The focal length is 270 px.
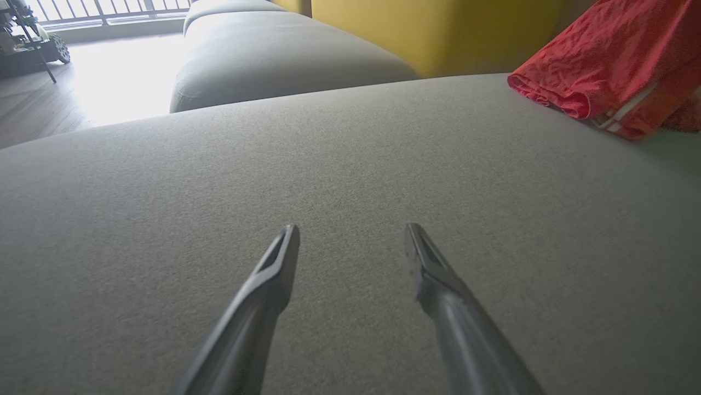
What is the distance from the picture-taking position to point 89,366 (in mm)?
114

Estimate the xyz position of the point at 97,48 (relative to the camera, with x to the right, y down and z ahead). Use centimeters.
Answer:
(-215.0, -119.9, 216.6)

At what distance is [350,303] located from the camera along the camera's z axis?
14.1 cm

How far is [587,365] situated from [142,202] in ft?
0.962

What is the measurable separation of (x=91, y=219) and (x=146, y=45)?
2800mm

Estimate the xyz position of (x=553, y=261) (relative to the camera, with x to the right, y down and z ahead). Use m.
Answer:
(0.130, 0.046, 0.165)

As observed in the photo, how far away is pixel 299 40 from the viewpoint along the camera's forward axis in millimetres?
703

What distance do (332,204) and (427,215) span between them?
0.068 metres

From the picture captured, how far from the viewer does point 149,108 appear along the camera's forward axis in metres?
1.264

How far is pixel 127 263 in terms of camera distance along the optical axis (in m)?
0.154

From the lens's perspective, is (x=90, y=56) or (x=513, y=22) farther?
(x=90, y=56)

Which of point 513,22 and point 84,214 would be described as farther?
point 513,22

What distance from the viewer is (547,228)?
0.602 ft

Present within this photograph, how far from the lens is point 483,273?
0.516 ft

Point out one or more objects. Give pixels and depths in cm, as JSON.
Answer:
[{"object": "garment", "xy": [607, 61], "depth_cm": 30.5}]

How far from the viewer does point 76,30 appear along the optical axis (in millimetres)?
2309

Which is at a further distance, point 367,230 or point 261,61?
point 261,61

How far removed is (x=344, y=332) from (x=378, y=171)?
12.8cm
